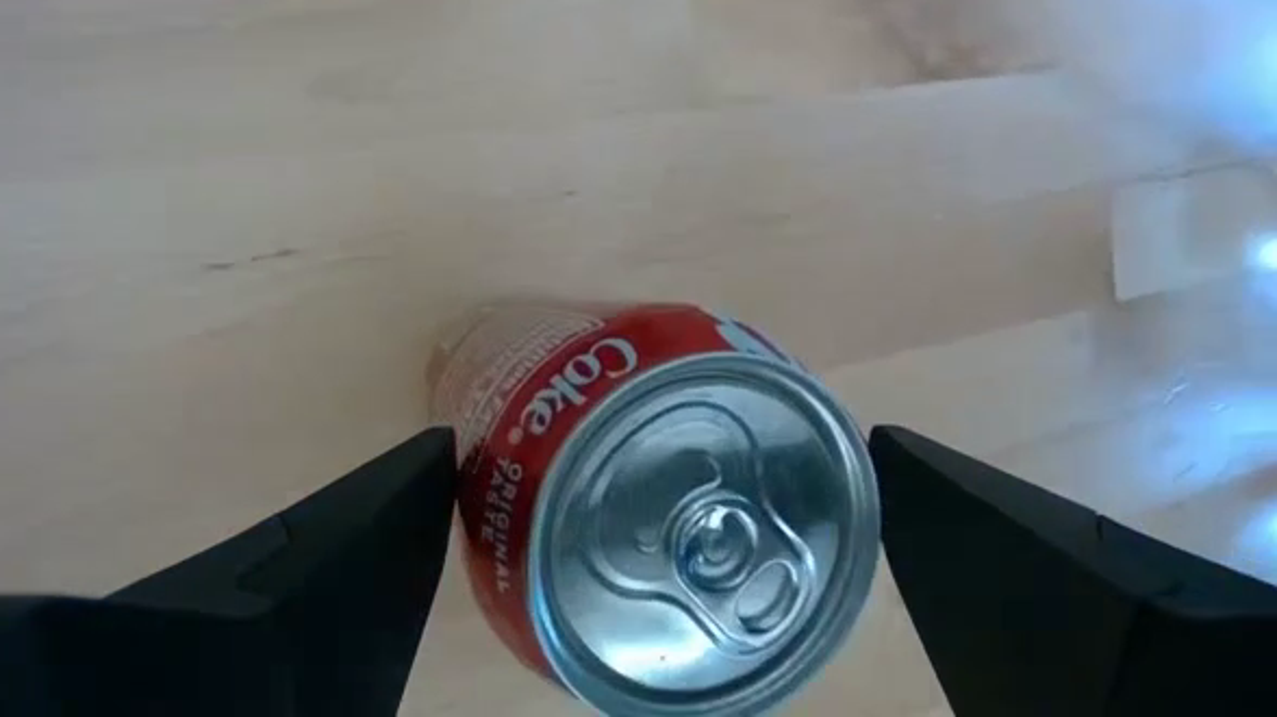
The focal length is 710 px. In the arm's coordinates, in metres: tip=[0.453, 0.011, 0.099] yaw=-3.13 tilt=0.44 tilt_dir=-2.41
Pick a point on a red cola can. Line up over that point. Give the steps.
Red cola can: at (665, 500)
Where the gripper would land: (653, 455)
Gap right in the picture ~ -0.006 m
Gap up in the picture ~ -0.002 m
Picture right, in the arm's axes = (cos(yaw), sin(yaw)) = (cos(-3.13), sin(-3.13)) = (-1.000, -0.012)
Picture up, in the arm's axes = (-sin(yaw), cos(yaw)) = (0.012, -1.000)
Move = gap right * picture right + gap up * picture up = -0.006 * (-1.000, -0.012) + (-0.002) * (0.012, -1.000) = (0.006, 0.002) m
Target = tip + move = (0.453, 0.011) + (0.006, 0.002) = (0.459, 0.013) m
Length of the move = sqrt(0.006**2 + 0.002**2) = 0.006 m
Lined up before moving (within 0.02 m)? 0.006 < 0.02, so yes
